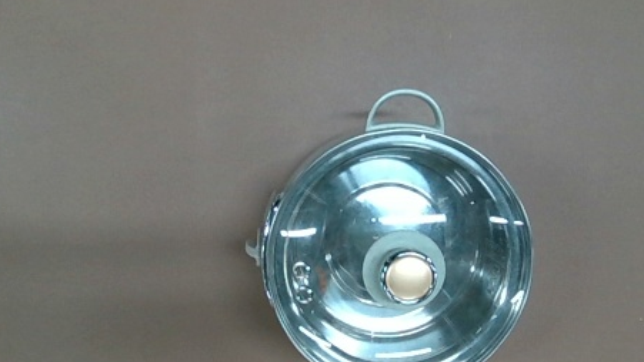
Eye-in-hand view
| measured depth of the pot (inches) | 17.5 |
| the pot real width (inches) | 9.4 |
